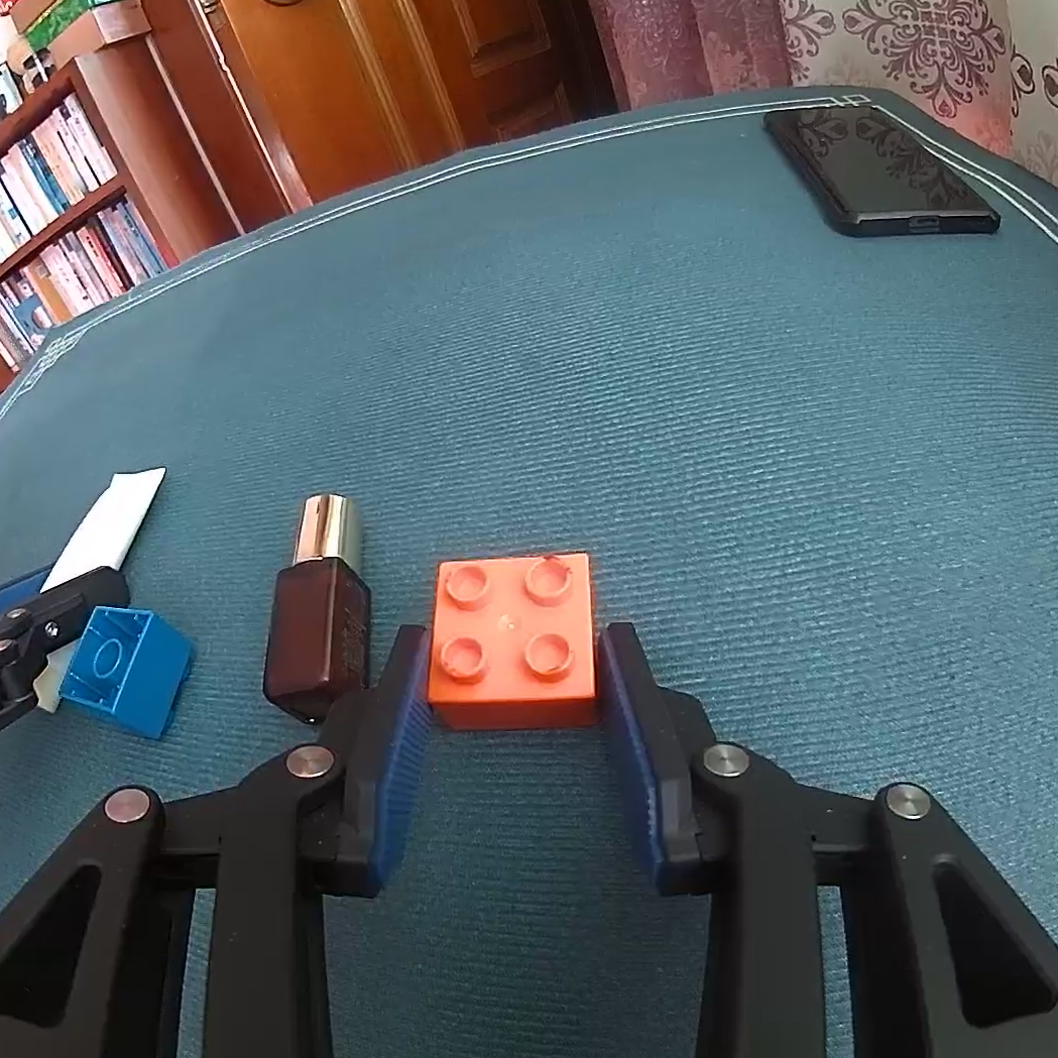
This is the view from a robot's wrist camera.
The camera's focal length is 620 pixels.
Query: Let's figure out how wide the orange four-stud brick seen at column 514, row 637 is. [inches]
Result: 1.2 inches wide.
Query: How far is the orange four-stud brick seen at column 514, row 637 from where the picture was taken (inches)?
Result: Depth: 4.6 inches.
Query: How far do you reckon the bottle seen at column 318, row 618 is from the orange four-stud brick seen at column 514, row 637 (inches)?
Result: Approximately 1.9 inches.
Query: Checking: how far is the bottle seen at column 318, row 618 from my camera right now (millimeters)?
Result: It's roughly 136 millimeters from the lens.
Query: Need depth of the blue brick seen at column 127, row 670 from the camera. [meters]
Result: I'd estimate 0.140 meters.
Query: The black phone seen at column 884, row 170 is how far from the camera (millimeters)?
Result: Depth: 221 millimeters.
